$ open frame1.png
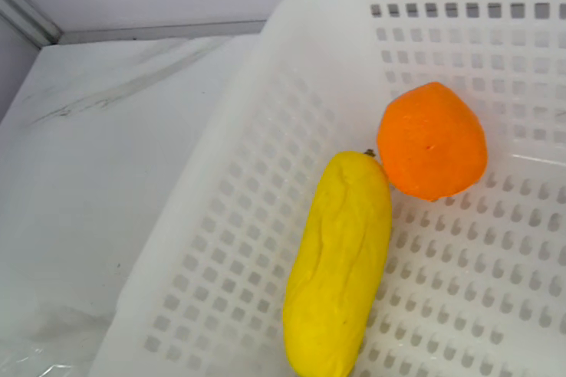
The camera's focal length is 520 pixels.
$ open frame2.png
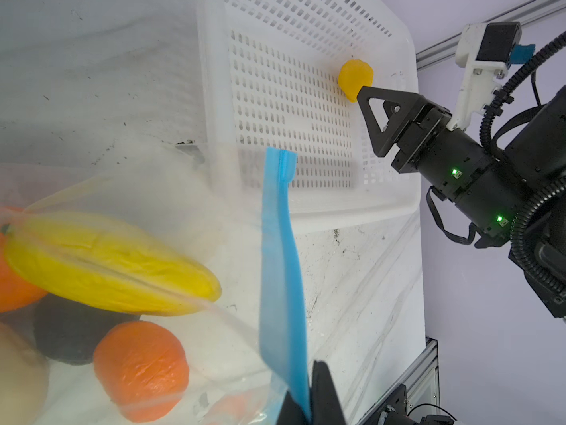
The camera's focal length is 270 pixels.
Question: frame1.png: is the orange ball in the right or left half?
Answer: Right.

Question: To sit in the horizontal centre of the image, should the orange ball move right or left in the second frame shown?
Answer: Right.

